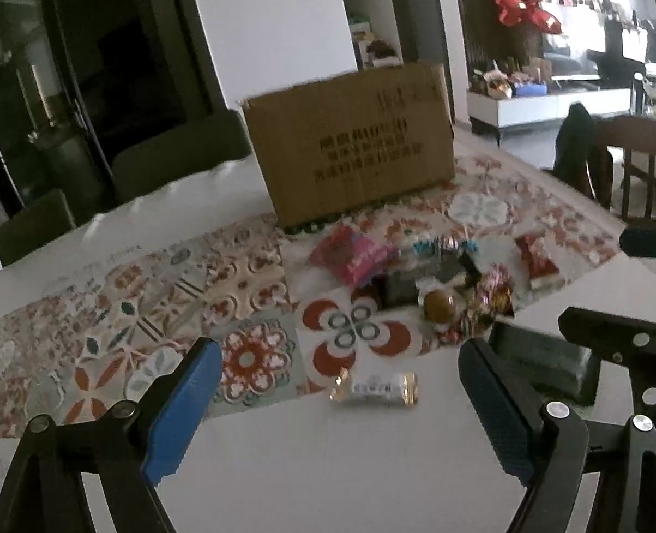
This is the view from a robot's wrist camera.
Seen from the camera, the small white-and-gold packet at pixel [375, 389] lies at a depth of 20.7 cm.
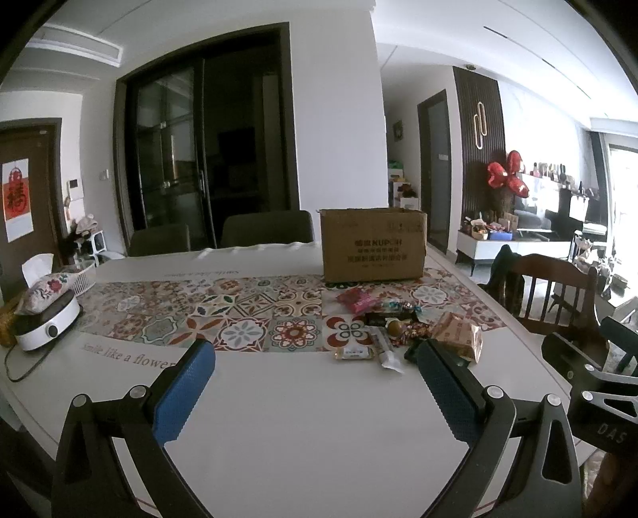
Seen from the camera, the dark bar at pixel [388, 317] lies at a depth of 39.7 cm.
